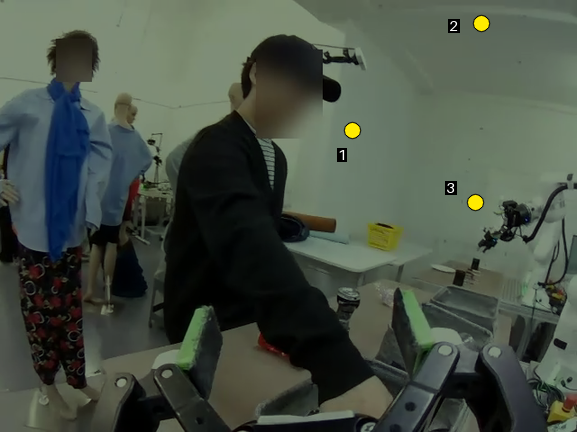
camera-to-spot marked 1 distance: 7.6 ft
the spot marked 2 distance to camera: 5.4 ft
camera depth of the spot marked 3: 9.2 ft
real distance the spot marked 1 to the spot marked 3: 4.9 ft
